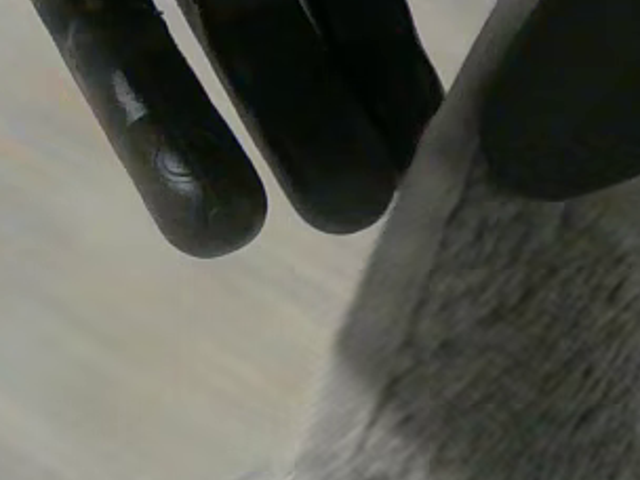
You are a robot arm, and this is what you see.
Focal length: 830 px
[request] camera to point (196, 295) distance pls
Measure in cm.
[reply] 55.6 centimetres
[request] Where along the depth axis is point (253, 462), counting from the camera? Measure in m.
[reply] 0.565 metres
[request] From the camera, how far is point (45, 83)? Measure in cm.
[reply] 54.4 centimetres
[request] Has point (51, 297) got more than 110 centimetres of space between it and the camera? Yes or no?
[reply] no
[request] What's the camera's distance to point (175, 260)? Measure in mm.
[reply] 554 millimetres
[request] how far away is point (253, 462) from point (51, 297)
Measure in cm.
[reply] 16.9 centimetres
